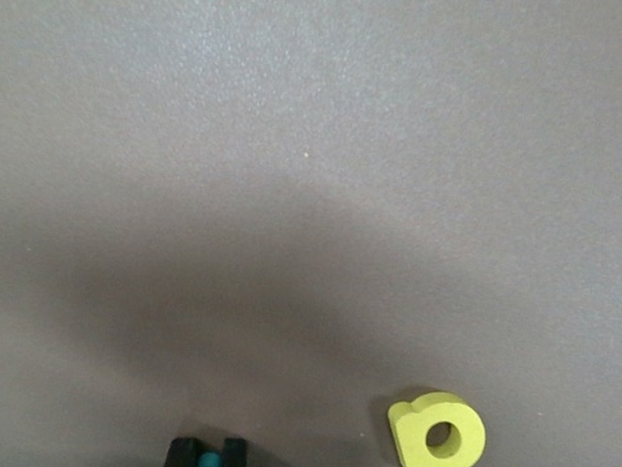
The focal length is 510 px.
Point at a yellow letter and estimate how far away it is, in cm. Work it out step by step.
Pixel: (424, 462)
Endpoints: (397, 446), (481, 423)
Size in pixels = √((481 − 397)² + (446 − 423)²) = 87 px
Physical size ≈ 2.6 cm
Distance = focal length × physical size ÷ size in pixels = 510 × 2.6 ÷ 87 = 15.2 cm
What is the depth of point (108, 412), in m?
0.157
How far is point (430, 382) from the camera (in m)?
0.154
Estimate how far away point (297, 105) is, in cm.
13.7
